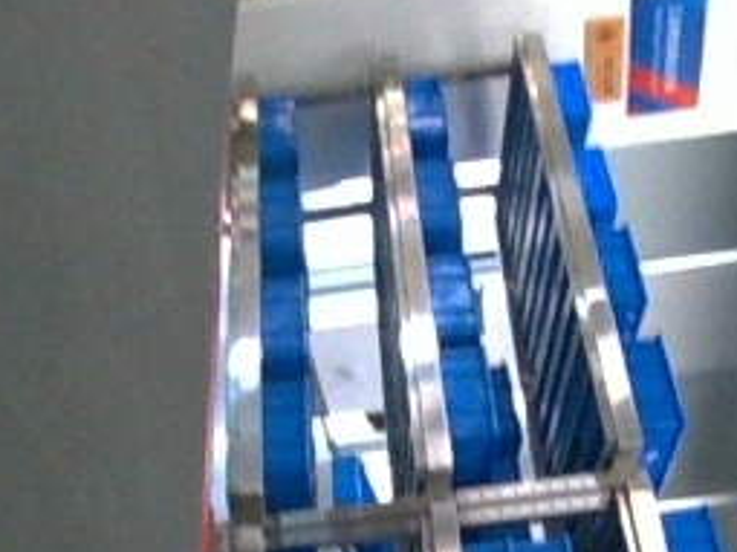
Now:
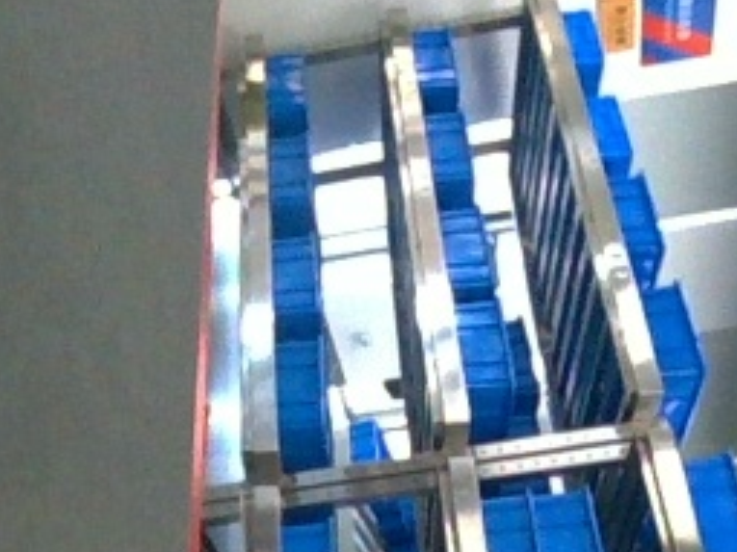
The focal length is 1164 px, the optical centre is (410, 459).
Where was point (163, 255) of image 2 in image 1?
[173, 366]
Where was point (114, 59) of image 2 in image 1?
[134, 186]
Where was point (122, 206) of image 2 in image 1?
[139, 328]
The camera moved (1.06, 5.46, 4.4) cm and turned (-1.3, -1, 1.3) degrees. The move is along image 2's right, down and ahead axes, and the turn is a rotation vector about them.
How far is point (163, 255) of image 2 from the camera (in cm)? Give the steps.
Same point in image 1: (173, 366)
Lens distortion: small
Corrected for the turn = (173, 366) rotated by (1.3, 1, -1.3) degrees = (191, 345)
Parallax in y = 345 - 255 = 90 px
Pixels from centre = 345 - 459 = -114 px
Depth = (focal length * move down - pixels from centre * move ahead) / parallax = (1164 * 5.46 - (-114) * 4.4) / 90 = (6355.44 - (-501.6)) / 90 = 6857.04 / 90 = 76.2 cm
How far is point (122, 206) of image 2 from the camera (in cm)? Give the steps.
Same point in image 1: (139, 328)
Lens distortion: small
Corrected for the turn = (139, 328) rotated by (1.3, 1, -1.3) degrees = (156, 308)
Parallax in y = 308 - 206 = 102 px
Pixels from centre = 308 - 459 = -151 px
Depth = (focal length * move down - pixels from centre * move ahead) / parallax = (1164 * 5.46 - (-151) * 4.4) / 102 = (6355.44 - (-664.4)) / 102 = 7019.84 / 102 = 68.8 cm
